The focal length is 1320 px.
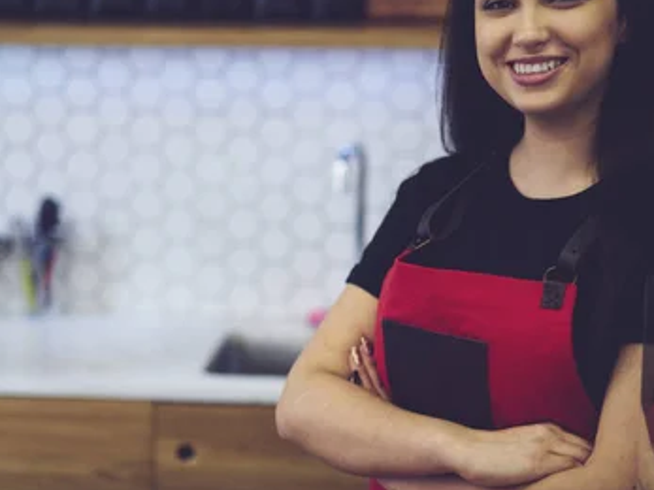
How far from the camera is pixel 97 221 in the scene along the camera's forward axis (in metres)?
3.19

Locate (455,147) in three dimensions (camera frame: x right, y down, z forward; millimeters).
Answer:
(193, -146, 2005)

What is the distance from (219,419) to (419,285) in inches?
32.6

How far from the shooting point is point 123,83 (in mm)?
3144

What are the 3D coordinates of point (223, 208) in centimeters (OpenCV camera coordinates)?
(-25, -9, 317)

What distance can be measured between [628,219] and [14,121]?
1.84m

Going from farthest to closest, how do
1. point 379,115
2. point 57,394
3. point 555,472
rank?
point 379,115
point 57,394
point 555,472

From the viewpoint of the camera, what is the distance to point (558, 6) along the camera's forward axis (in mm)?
1783

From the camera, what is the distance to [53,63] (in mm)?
3147

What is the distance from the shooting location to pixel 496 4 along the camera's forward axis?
6.05 ft

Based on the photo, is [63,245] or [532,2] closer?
[532,2]

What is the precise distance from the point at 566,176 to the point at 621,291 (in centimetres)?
21

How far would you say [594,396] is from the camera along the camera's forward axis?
175 centimetres

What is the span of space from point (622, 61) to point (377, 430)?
0.61 m

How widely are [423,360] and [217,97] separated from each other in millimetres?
1444

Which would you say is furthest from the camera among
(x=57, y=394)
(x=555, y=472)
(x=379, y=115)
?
(x=379, y=115)

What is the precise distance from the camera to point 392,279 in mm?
1901

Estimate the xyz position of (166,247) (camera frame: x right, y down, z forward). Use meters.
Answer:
(-0.39, 0.01, 3.19)

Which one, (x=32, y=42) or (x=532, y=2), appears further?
(x=32, y=42)

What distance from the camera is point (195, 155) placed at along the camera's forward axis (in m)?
3.16

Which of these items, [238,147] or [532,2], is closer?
[532,2]

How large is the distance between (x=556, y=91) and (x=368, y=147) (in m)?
1.37

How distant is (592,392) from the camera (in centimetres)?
175
